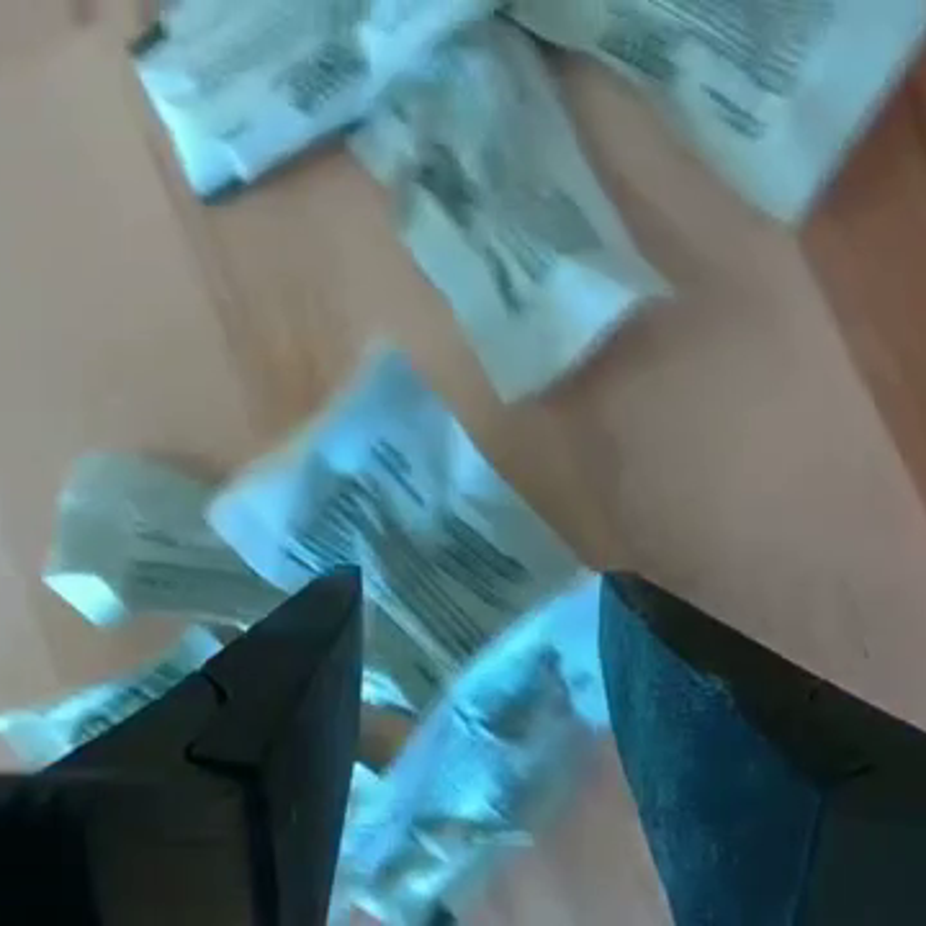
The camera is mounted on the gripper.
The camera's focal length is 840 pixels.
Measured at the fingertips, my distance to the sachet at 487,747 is 0.02 m.
